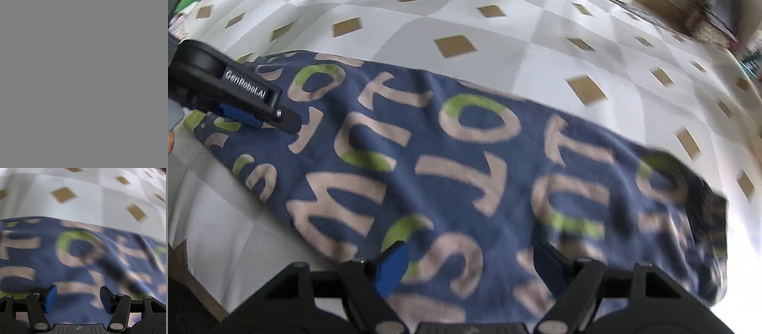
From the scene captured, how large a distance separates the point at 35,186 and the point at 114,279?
257 mm

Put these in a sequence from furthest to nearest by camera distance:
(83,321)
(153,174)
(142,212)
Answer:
(153,174), (142,212), (83,321)

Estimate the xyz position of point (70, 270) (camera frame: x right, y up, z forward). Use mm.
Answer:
(-18, -29, 185)

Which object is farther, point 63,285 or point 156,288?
point 156,288

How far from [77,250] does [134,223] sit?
0.144m

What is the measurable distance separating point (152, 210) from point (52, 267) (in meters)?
0.292

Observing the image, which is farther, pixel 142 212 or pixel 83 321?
pixel 142 212

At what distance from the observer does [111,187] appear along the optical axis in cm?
34.6

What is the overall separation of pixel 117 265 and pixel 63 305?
0.342 feet

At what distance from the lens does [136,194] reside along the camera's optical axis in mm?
366

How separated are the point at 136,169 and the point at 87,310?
0.605 metres

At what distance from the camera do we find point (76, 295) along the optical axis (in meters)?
0.171

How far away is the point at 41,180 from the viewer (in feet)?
0.884

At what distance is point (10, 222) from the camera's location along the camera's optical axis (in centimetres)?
20.5

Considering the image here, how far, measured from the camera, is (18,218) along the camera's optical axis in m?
0.210

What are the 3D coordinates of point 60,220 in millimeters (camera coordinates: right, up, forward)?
(-38, 52, 216)

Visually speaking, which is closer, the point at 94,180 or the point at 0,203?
the point at 0,203

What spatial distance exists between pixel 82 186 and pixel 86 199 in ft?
0.174

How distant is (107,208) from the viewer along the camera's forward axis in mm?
259

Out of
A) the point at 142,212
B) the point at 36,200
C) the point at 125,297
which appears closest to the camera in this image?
the point at 125,297

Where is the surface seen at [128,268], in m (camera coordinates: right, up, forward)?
(0.077, -0.029, 0.205)

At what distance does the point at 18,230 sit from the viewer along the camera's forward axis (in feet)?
0.641

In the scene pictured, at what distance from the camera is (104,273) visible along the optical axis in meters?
0.194
